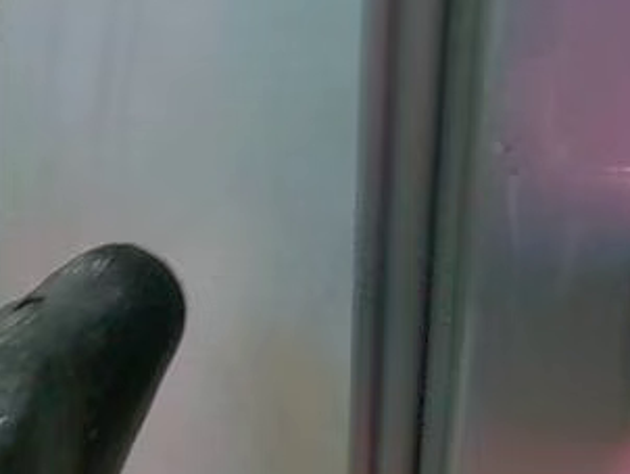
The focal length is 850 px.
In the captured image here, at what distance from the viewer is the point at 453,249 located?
0.286 feet

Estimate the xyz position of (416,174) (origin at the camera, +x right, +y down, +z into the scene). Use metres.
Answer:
(0.011, -0.007, 0.089)

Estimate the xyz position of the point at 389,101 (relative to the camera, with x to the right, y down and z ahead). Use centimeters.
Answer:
(0.8, -1.4, 8.8)

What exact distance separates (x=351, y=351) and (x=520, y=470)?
0.076 ft

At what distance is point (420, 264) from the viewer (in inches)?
3.61

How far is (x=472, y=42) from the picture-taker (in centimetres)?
8.2

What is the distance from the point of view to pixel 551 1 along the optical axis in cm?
7.9

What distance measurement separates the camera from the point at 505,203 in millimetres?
84

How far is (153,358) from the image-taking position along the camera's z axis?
91 mm

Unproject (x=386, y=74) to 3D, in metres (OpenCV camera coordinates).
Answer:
(0.007, -0.017, 0.088)

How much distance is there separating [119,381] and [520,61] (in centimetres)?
4.9

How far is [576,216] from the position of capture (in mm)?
85

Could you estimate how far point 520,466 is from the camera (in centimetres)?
9.3

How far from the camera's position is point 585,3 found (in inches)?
3.12
